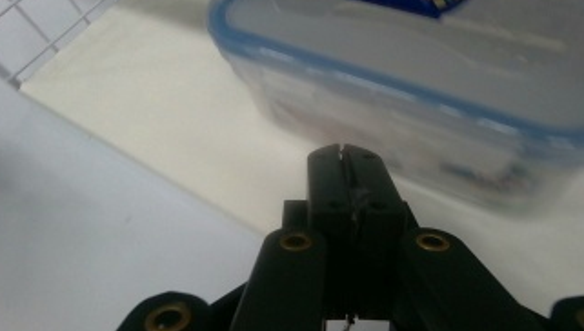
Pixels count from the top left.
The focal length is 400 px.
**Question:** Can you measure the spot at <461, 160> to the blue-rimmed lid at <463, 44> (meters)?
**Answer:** 0.033 m

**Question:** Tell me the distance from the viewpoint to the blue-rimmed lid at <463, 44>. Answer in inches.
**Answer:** 3.9 in

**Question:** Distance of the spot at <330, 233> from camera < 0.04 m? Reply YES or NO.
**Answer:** NO

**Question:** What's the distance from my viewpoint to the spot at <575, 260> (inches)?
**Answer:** 4.6 in

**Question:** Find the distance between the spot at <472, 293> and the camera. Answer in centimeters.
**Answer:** 5.9 cm

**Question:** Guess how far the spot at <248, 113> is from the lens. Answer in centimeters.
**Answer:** 17.3 cm

